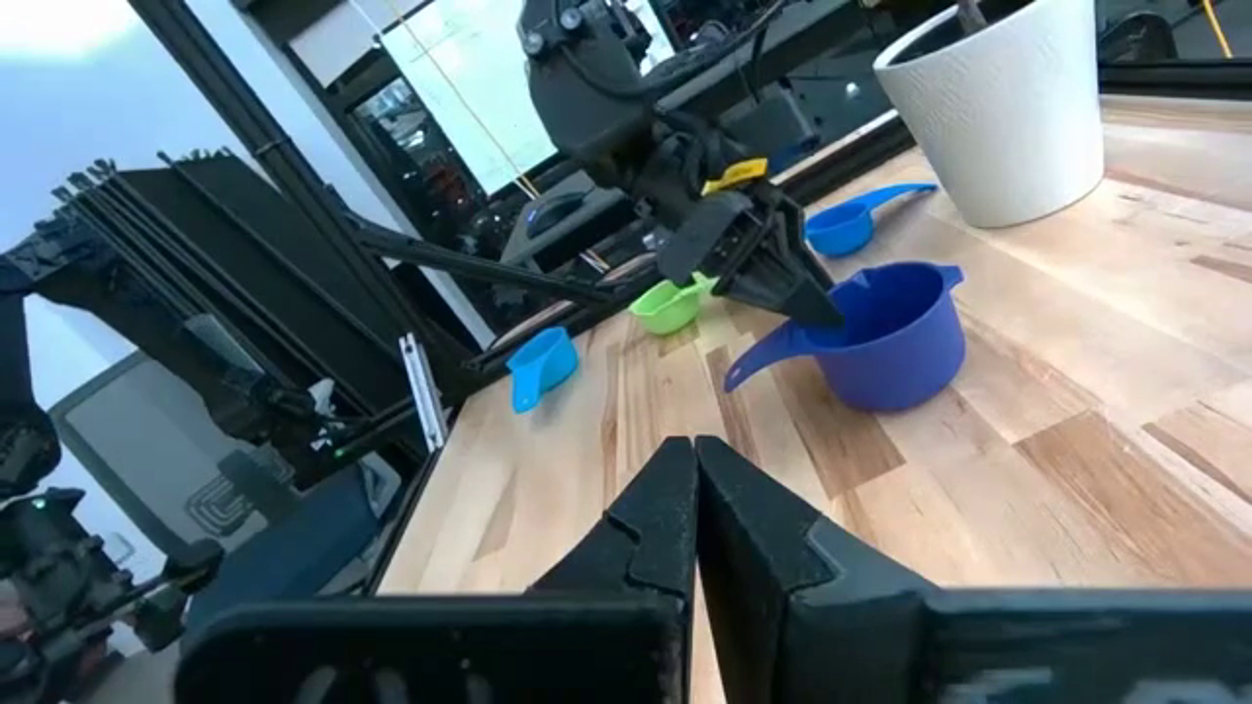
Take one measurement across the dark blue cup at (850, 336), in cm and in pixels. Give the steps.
Actual size ≈ 11.3 cm
Endpoints: (765, 336), (963, 336)
Size in the image = 963 − 765 = 198 px
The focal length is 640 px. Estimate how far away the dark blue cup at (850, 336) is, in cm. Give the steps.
Depth = focal length × actual size / size in the image = 640 × 11.3 / 198 = 36.5 cm
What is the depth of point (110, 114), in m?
2.645
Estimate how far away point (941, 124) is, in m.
0.428
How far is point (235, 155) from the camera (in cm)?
306.0
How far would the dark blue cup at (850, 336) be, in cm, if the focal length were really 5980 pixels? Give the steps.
Depth = focal length × actual size / size in the image = 5980 × 11.3 / 198 = 341.3 cm
